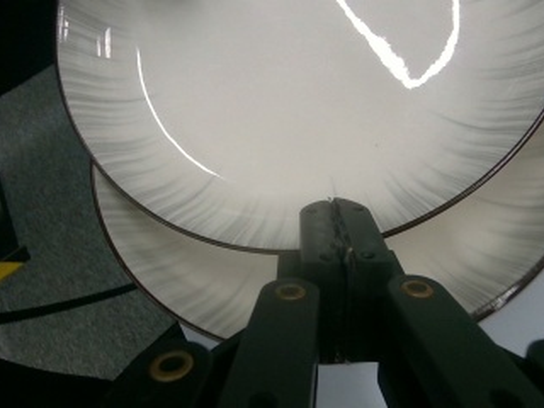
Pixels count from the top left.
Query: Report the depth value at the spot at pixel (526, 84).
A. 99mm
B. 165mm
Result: A.
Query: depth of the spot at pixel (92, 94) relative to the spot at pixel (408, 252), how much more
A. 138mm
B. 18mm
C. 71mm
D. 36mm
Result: D.
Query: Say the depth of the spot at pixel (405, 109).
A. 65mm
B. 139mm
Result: B.
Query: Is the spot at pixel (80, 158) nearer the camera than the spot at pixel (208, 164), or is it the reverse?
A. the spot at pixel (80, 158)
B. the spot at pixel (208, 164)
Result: B.
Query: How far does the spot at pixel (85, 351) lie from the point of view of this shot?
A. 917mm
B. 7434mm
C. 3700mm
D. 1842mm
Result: A.
